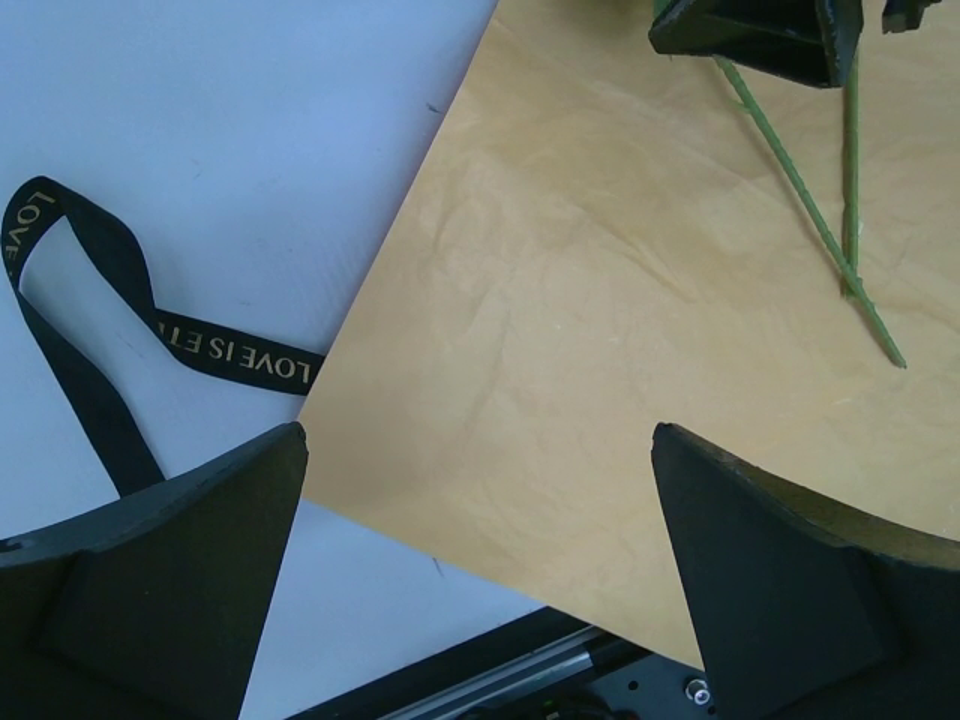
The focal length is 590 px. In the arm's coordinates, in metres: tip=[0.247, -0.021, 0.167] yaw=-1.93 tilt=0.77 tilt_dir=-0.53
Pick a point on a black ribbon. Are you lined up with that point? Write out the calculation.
Black ribbon: at (218, 351)
Going straight down, the gripper lands at: (433, 365)
Offset right in the image: about -0.103 m
Offset up in the image: about 0.008 m
Image right, in the arm's axes = (cos(yaw), sin(yaw)) = (cos(-1.93), sin(-1.93)) = (-0.352, -0.936)
Image up, in the arm's axes = (-sin(yaw), cos(yaw)) = (0.936, -0.352)
Move = offset right * image right + offset up * image up = -0.103 * (-0.352, -0.936) + 0.008 * (0.936, -0.352) = (0.044, 0.094) m
New position = tip + move = (0.247, -0.021) + (0.044, 0.094) = (0.291, 0.073) m
Length of the move = sqrt(0.044^2 + 0.094^2) = 0.104 m
Lined up (within 0.02 m)? 0.104 >= 0.02, so no
